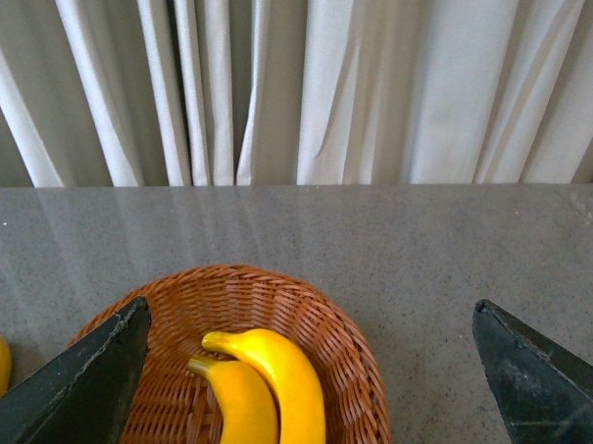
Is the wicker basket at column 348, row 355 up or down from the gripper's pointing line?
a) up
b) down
b
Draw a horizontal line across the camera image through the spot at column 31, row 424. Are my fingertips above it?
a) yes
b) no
a
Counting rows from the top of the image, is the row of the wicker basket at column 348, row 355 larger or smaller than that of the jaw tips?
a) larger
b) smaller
a
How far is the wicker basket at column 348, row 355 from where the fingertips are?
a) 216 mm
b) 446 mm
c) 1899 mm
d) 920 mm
a
